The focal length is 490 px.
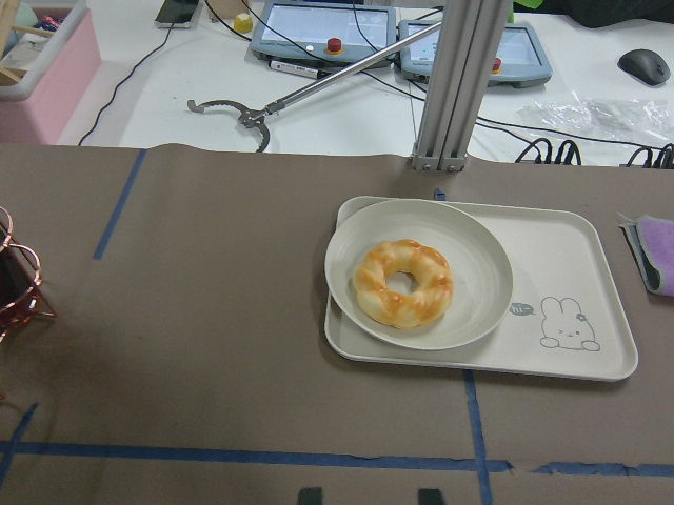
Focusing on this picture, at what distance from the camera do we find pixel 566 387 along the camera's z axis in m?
0.466

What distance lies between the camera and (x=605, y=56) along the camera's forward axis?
107.6cm

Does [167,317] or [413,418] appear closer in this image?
[413,418]

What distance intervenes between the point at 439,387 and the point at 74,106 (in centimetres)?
81.6

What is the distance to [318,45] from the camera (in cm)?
100.2

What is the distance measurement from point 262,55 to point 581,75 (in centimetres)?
66.8

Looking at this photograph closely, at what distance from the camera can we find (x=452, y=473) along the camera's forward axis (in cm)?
41.3

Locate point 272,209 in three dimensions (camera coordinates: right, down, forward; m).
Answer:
(-0.080, -0.056, 0.601)

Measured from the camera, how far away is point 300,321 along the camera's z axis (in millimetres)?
502

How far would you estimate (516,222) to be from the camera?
0.600 metres

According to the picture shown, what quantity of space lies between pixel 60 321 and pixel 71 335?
23 mm

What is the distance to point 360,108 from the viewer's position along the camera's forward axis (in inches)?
36.32

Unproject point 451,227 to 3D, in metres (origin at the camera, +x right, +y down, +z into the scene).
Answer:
(0.133, -0.032, 0.571)

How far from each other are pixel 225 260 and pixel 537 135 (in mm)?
637

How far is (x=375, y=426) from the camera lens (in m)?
0.436

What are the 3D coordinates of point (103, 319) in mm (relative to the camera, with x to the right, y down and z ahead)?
(-237, 65, 496)

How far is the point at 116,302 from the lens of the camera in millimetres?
510

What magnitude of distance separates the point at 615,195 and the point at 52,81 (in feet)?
2.865

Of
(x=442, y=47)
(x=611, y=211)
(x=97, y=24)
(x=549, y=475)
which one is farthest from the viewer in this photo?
(x=97, y=24)

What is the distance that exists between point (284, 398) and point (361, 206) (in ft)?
0.845

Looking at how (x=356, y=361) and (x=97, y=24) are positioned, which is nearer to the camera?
(x=356, y=361)

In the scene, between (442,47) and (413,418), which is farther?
(442,47)

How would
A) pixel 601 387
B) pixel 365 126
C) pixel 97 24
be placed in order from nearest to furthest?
pixel 601 387 < pixel 365 126 < pixel 97 24
